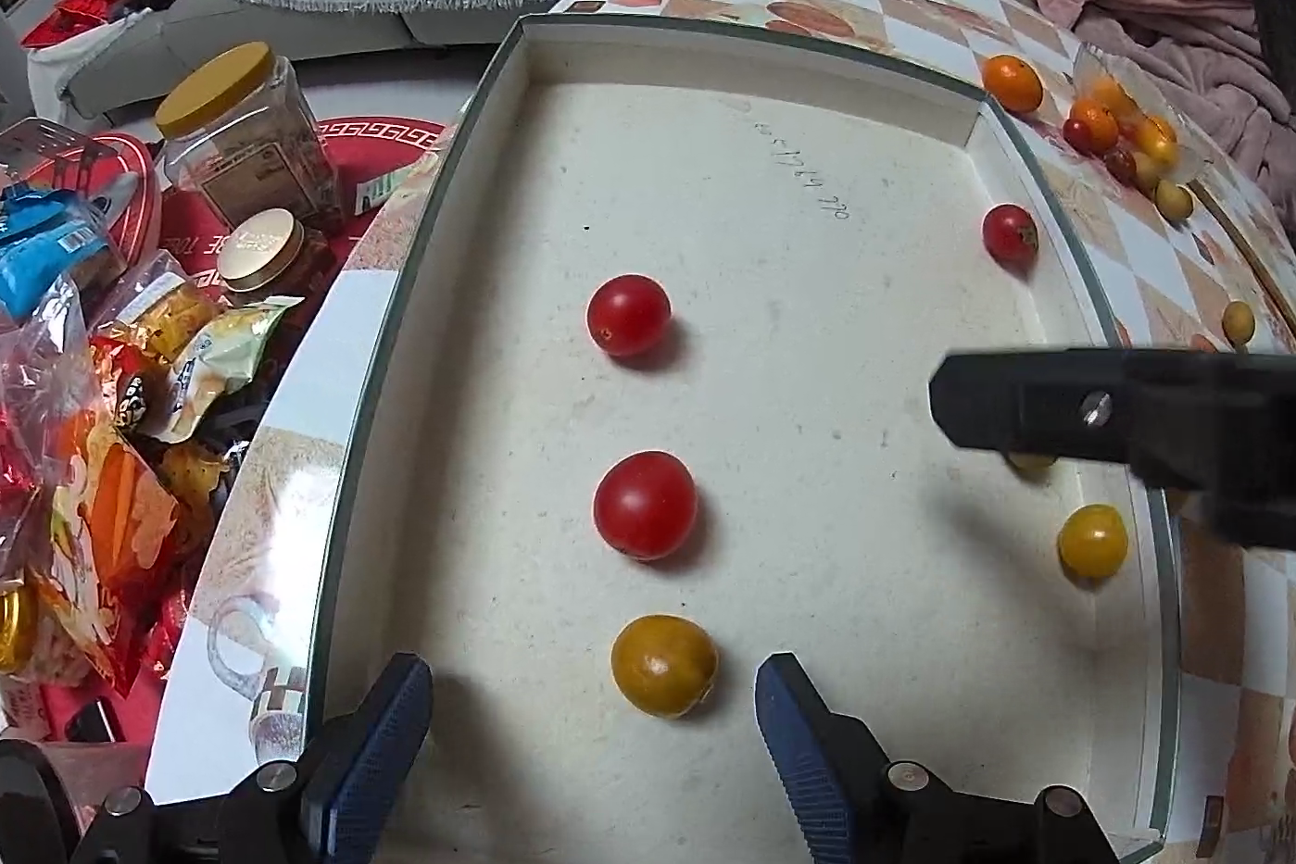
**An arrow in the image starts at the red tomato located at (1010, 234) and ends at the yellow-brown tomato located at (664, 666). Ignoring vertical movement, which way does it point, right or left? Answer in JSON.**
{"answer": "left"}

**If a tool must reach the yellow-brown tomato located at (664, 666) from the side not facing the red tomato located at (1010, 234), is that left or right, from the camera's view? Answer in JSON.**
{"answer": "left"}

